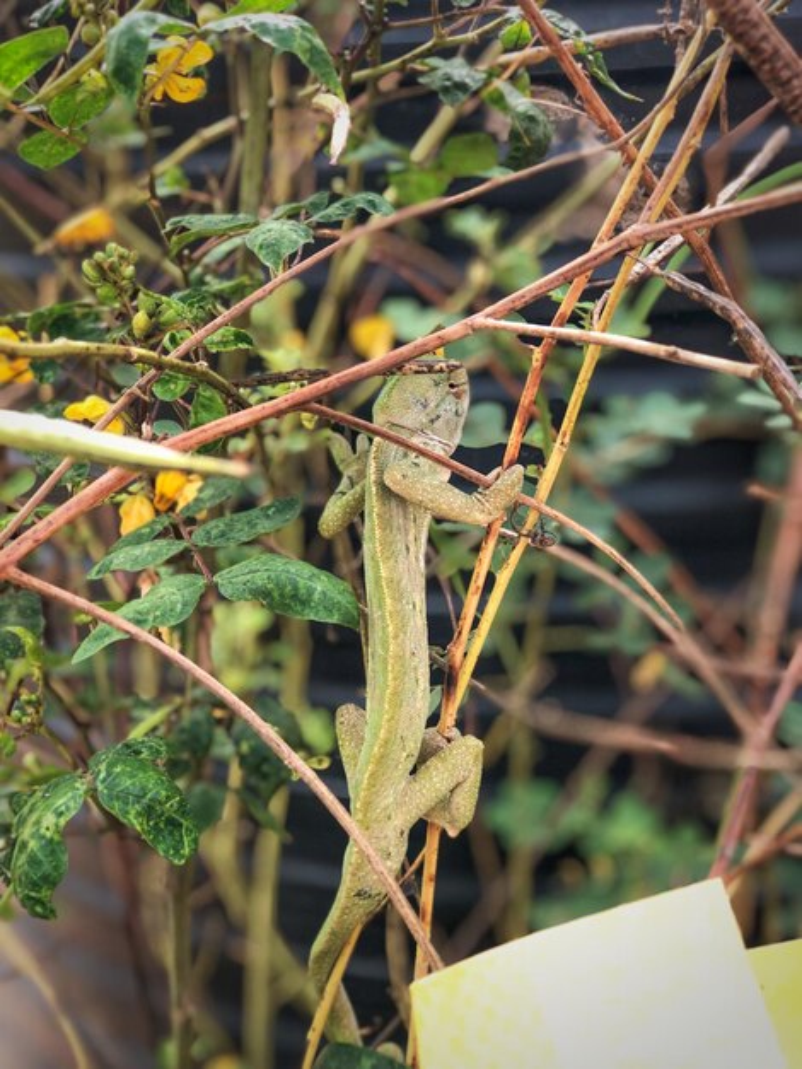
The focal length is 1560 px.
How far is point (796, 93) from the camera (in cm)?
30.6
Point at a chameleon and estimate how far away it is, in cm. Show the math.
Location: (396, 649)
Endpoints: (355, 1039), (422, 362)
Span in the image = sqrt((422 - 355)^2 + (1039 - 362)^2) = 680 px
True span ≈ 19.7 cm
Depth = focal length * true span / span in the image = 1560 * 19.7 / 680 = 45.2 cm
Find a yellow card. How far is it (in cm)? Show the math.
Location: (606, 996)
Endpoints: (415, 1016), (756, 982)
Span in the image = sqrt((756 - 415)^2 + (1016 - 982)^2) = 343 px
True span ≈ 7.0 cm
Depth = focal length * true span / span in the image = 1560 * 7.0 / 343 = 31.8 cm
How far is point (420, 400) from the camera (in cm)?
49.4
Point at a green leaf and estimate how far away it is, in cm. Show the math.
Location: (290, 589)
Endpoints: (219, 572), (357, 607)
Span in the image = sqrt((357 - 219)^2 + (607 - 572)^2) = 142 px
True span ≈ 3.3 cm
Depth = focal length * true span / span in the image = 1560 * 3.3 / 142 = 36.3 cm
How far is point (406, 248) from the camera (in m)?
0.647
